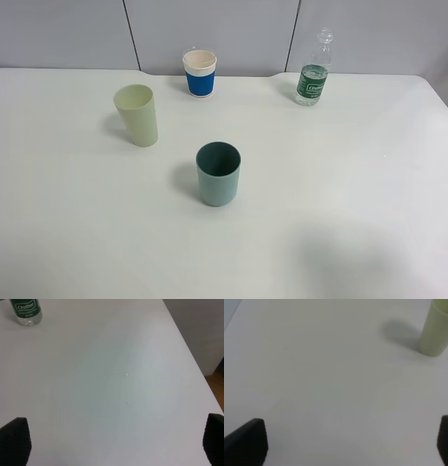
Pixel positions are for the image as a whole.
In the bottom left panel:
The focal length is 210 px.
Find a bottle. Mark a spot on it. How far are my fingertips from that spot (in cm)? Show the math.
Where the fingertips would meet: pixel (119, 437), depth ≈ 12.0 cm
Bottle: pixel (25, 311), depth ≈ 47.9 cm
Forward = object depth - fingertip depth = 47.9 - 12.0 = 35.9 cm
Right of the fingertips ≈ -19.7 cm
Down from the fingertips ≈ -19.4 cm
Distance = sqrt(forward^2 + right^2 + down^2) = sqrt(35.9^2 + (-19.7)^2 + (-19.4)^2) = 45.3 cm
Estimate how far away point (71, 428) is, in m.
0.364
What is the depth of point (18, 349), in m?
0.463
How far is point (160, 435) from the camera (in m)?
0.364
